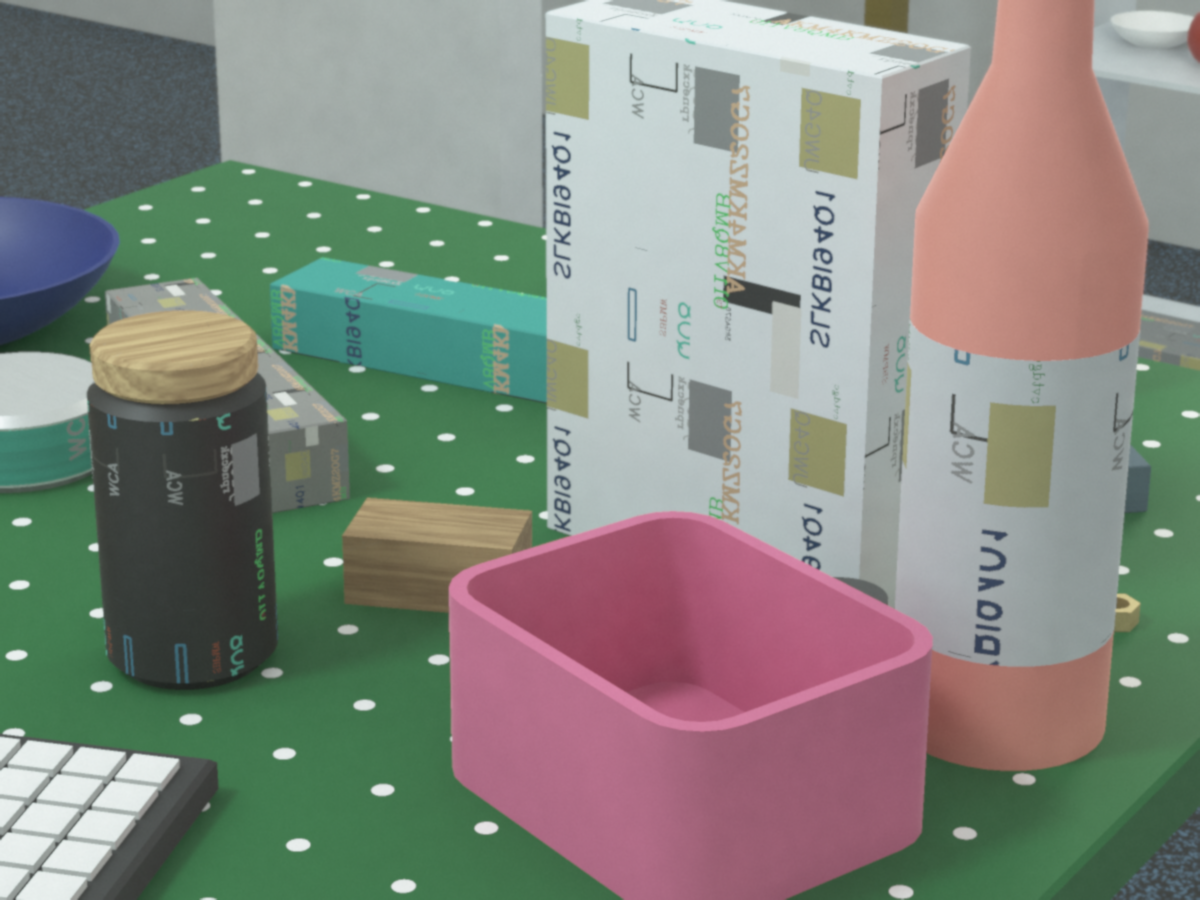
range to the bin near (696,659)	95.7 cm
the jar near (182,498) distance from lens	92.7 cm
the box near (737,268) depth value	99.0 cm
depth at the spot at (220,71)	290.4 cm
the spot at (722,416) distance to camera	101.7 cm
